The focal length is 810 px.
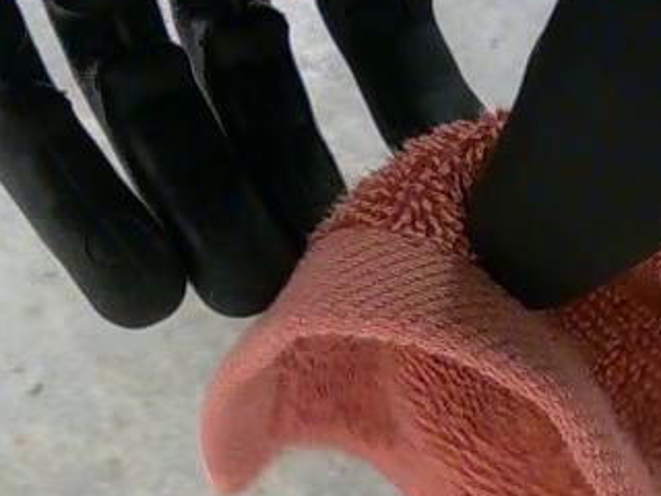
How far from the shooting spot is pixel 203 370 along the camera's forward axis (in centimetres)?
65.2

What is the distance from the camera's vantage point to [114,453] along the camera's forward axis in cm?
61.8

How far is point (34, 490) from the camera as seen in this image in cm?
59.5

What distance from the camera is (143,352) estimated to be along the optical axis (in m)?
0.644

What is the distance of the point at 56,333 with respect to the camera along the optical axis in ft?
2.071

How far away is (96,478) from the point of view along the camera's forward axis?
60.9cm

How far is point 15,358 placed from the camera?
2.027 ft

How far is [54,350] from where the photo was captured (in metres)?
0.628
